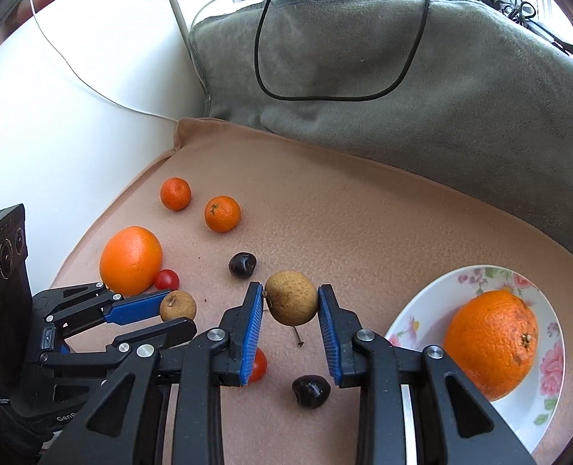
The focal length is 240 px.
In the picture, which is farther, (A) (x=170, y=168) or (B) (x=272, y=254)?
(A) (x=170, y=168)

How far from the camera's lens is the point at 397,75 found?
0.477ft

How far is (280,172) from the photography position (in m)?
0.270

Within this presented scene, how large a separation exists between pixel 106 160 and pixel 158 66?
0.171 metres

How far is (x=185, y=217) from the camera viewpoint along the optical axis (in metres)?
0.265

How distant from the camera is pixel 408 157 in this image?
0.622 feet

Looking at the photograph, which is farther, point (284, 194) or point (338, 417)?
point (284, 194)

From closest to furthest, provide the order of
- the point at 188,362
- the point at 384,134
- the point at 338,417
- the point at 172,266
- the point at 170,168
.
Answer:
the point at 188,362 < the point at 338,417 < the point at 384,134 < the point at 172,266 < the point at 170,168

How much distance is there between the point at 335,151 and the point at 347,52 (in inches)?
4.56

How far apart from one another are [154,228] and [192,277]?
4.07 inches

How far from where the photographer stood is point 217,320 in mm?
181

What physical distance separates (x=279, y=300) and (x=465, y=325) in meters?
0.111

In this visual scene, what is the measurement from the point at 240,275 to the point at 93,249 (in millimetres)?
266

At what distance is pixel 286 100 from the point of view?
191 millimetres

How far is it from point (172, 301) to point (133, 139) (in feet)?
1.019

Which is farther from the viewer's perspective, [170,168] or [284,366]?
[170,168]

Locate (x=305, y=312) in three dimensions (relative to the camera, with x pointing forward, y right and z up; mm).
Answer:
(108, 9, -38)

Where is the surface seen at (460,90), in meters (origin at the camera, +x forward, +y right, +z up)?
(0.114, 0.128, 0.105)

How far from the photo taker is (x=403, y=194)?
20.9cm

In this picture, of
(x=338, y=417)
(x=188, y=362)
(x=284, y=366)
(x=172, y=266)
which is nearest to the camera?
(x=188, y=362)

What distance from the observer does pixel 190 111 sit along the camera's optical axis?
14.08 inches

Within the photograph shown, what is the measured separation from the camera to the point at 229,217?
0.223 meters

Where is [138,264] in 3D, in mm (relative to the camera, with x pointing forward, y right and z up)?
(189, -139, -30)
